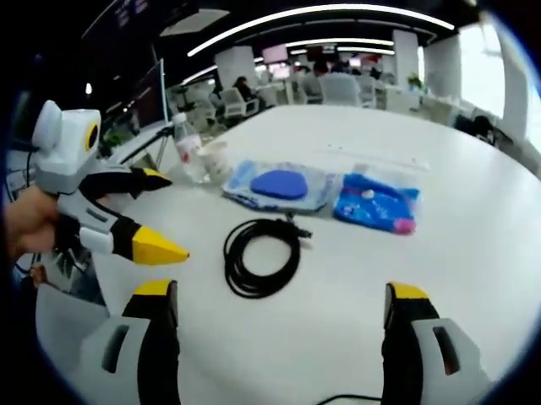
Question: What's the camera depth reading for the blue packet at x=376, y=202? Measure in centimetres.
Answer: 24.5 cm.

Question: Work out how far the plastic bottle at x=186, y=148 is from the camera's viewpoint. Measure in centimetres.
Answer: 34.9 cm.

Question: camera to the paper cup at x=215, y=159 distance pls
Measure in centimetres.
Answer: 34.2 cm.

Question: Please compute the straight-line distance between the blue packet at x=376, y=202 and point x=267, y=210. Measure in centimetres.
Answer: 17.7 cm.

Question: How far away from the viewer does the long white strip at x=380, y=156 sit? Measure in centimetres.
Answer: 37.9 cm.

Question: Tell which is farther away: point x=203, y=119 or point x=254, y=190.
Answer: Point x=203, y=119.

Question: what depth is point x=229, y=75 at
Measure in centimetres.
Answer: 381.3 cm.

